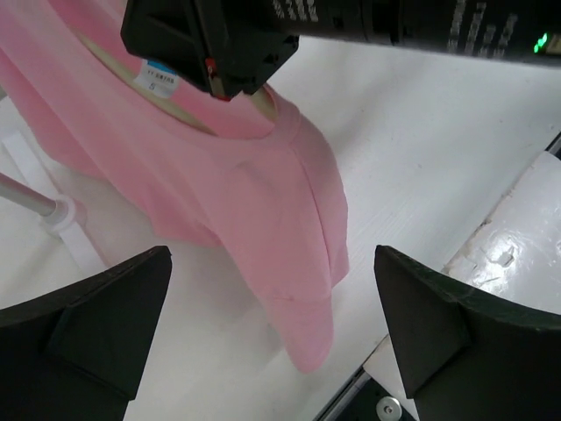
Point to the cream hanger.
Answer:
[180, 113]

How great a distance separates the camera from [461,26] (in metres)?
0.09

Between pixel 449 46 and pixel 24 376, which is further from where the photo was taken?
pixel 449 46

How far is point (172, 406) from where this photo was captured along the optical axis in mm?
424

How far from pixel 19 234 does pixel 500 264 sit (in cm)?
67.7

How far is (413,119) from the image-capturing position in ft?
1.72

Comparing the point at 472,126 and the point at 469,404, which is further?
the point at 472,126

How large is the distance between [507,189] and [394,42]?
1.578 feet

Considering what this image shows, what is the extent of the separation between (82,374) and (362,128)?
0.50m

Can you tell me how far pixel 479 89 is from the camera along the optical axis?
0.54 meters

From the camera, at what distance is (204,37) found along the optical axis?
13.0 centimetres

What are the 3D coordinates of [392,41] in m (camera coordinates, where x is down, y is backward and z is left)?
(-0.053, -0.104, -0.033)

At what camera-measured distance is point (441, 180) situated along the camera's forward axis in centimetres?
49.6

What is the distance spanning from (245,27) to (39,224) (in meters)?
0.47

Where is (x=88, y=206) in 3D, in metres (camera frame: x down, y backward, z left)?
(-0.013, -0.501, 0.286)

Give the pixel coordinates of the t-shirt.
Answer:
(255,194)

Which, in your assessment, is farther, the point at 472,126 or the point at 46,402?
the point at 472,126

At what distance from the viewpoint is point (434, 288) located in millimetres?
93

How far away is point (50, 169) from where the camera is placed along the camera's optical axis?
51.8 centimetres
